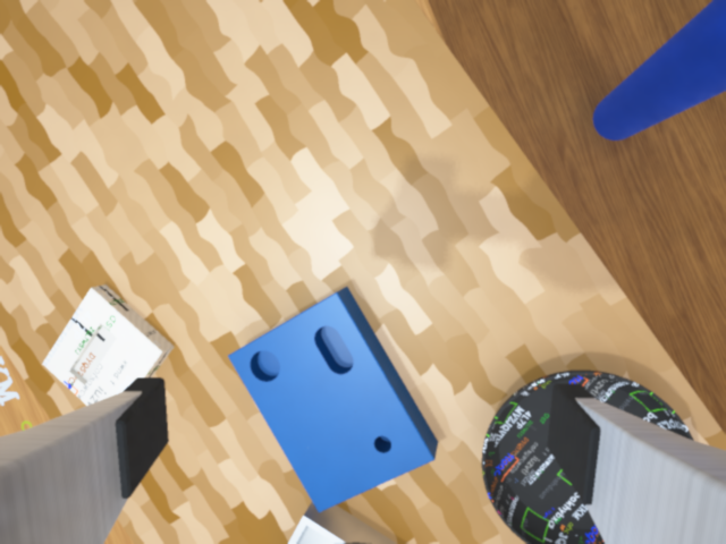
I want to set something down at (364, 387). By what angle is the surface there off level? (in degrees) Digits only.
0

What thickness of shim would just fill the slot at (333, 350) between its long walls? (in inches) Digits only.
0.5

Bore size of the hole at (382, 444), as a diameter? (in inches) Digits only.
0.4

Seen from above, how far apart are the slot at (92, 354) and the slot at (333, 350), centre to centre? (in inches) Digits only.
5.9

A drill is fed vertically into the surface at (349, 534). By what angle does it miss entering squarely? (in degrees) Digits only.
90

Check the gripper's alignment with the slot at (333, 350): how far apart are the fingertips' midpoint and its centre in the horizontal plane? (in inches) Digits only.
1.8

